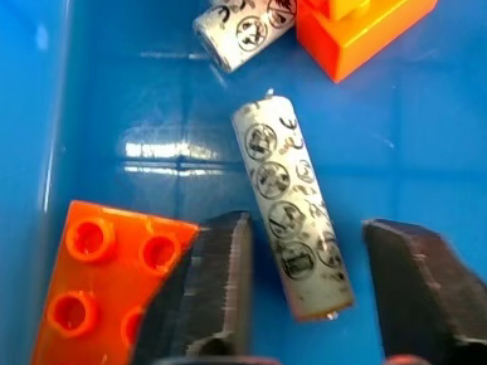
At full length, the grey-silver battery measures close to 4.9 cm.
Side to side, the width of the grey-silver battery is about 1.4 cm.
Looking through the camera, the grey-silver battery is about 10.6 cm away.
